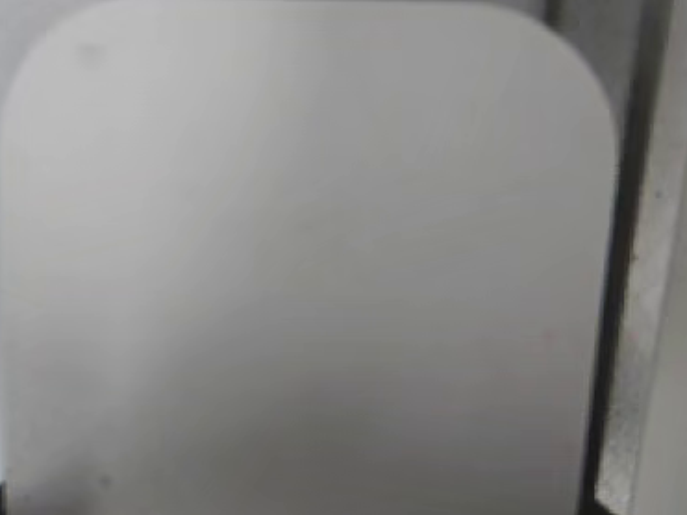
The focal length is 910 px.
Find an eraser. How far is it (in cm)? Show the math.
Location: (302, 301)
Endpoints: (8, 407), (587, 407)
Apparent span = 587 − 8 = 579 px
Real span ≈ 5.9 cm
Distance from the camera = focal length × real span ÷ apparent span = 910 × 5.9 ÷ 579 = 9.3 cm
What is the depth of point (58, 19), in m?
0.120
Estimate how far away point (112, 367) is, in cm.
9.2
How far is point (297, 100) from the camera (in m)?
0.087
